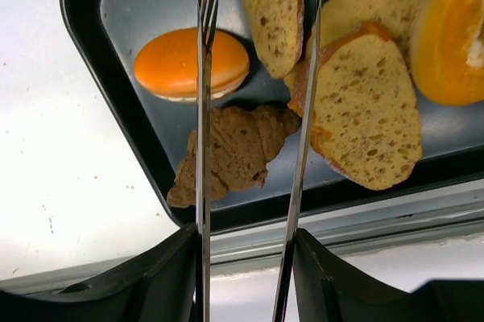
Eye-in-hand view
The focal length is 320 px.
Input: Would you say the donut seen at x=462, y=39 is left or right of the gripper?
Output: Right
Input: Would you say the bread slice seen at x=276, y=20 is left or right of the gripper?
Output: Right
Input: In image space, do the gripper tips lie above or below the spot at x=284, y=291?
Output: Above
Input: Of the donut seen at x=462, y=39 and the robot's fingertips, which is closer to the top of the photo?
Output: The donut seen at x=462, y=39
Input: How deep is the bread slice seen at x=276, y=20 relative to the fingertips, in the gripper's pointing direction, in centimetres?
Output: 12.6 cm
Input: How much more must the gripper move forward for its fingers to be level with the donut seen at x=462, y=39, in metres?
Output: 0.094 m
